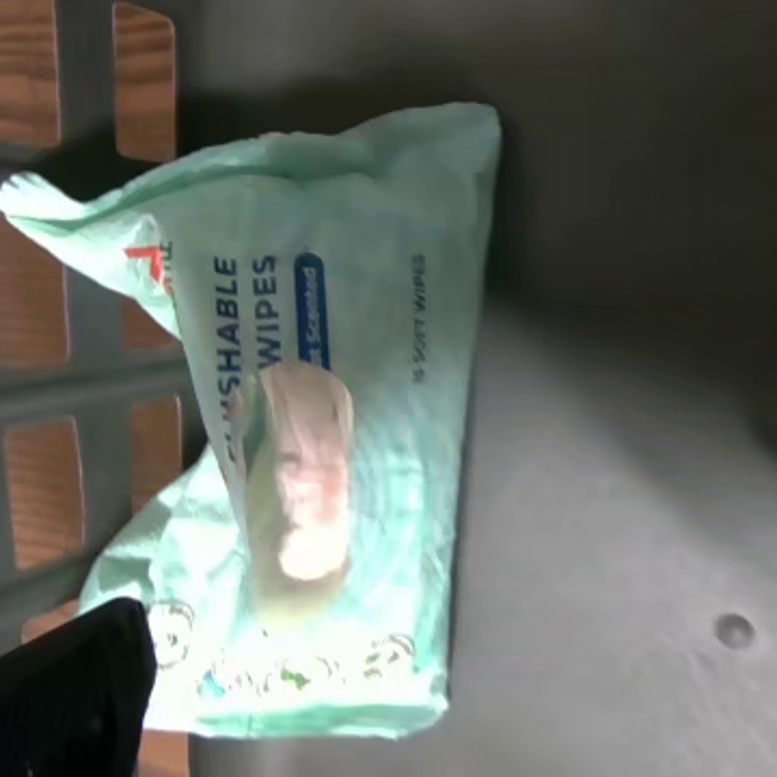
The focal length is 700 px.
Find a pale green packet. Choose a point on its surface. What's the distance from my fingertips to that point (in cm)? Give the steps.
Where the fingertips would meet: pixel (475, 637), depth ≈ 9.5 cm
Pale green packet: pixel (292, 244), depth ≈ 11.1 cm
Ahead = object depth − fingertip depth = 11.1 − 9.5 = 1.6 cm
Right of the fingertips ≈ -2.9 cm
Down from the fingertips ≈ -5.7 cm
Distance = √(ahead² + right² + down²) = √(1.6² + (-2.9)² + (-5.7)²) = 6.6 cm
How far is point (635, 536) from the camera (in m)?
0.13
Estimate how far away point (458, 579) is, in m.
0.15
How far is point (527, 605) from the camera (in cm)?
14.6
